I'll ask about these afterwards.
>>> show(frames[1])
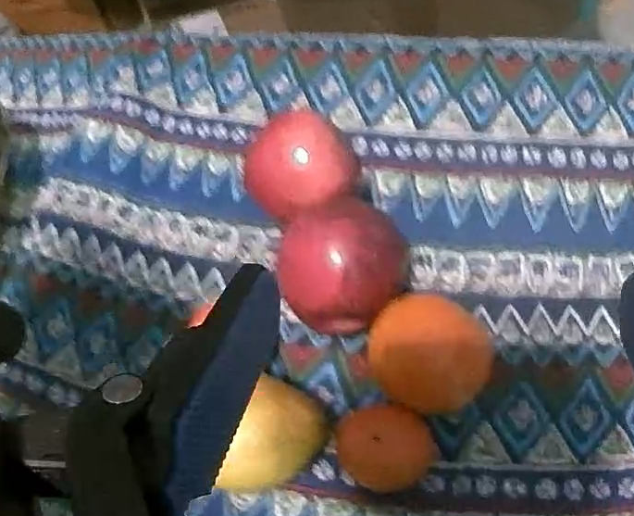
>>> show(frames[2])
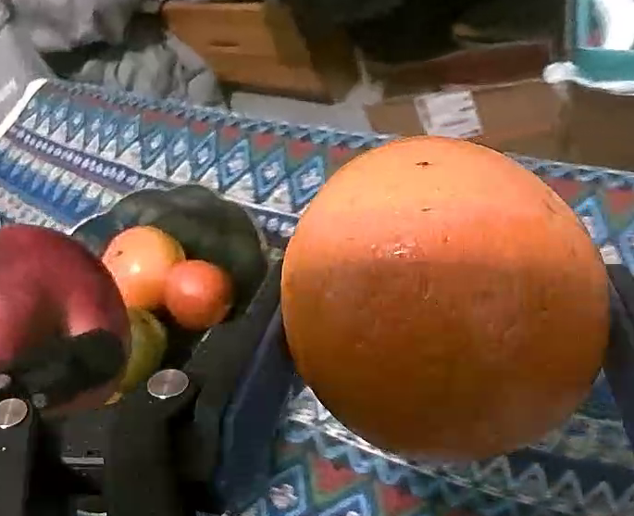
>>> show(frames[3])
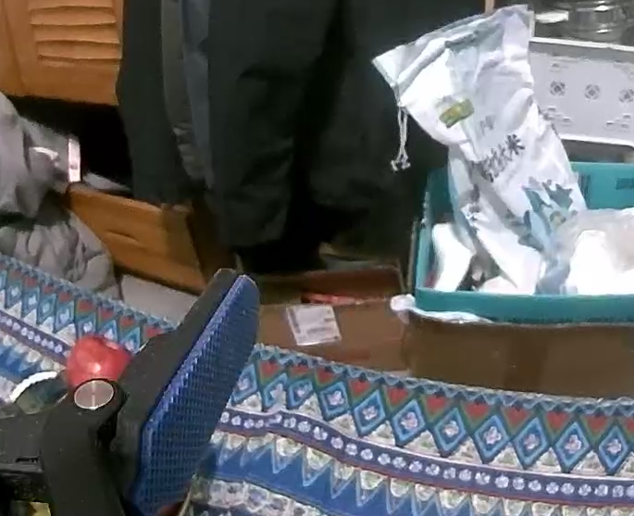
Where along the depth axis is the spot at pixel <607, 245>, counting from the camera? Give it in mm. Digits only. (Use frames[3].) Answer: 635
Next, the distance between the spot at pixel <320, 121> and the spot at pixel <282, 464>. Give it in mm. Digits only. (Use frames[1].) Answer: 182
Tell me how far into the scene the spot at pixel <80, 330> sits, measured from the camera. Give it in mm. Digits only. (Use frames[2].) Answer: 179
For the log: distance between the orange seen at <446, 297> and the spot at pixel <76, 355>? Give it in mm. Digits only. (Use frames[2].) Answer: 133
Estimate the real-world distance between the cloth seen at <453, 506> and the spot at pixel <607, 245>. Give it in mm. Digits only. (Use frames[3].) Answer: 383
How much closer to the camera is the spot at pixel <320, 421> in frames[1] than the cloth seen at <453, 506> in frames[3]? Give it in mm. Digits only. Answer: 158
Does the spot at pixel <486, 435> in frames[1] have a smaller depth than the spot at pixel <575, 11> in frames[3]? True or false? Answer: true
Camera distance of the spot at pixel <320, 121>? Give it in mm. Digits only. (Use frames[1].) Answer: 312
